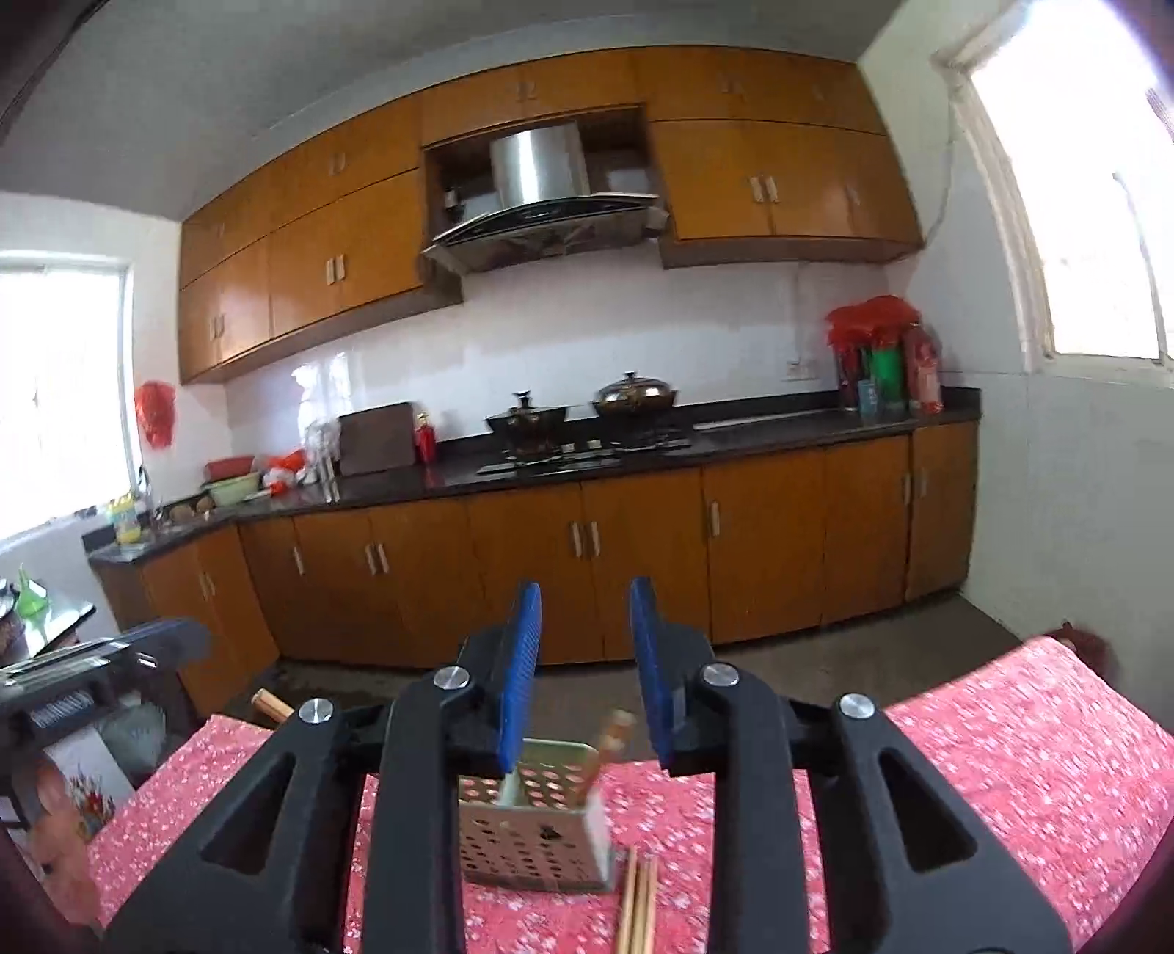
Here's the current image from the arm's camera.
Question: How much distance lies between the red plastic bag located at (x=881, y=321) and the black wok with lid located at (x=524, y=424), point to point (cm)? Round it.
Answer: Around 153 cm

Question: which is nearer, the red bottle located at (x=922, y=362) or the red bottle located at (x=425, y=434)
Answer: The red bottle located at (x=922, y=362)

